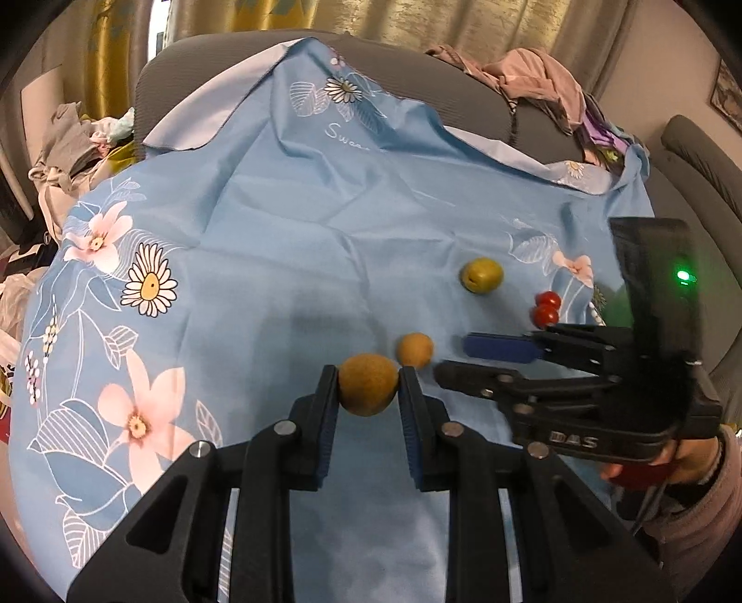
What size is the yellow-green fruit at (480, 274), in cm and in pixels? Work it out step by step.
True span ~ 3.6 cm
Edge pixels: (473, 259), (490, 293)
Apparent span = sqrt((490 - 473)**2 + (293 - 259)**2) = 38 px
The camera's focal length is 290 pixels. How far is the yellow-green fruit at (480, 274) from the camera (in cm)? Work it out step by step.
Depth = focal length * true span / apparent span = 290 * 3.6 / 38 = 27.5 cm
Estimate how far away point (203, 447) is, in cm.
6.3
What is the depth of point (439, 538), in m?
0.128
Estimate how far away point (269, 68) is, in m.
0.301
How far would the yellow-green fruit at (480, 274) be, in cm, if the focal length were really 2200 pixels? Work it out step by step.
Depth = focal length * true span / apparent span = 2200 * 3.6 / 38 = 208.4 cm
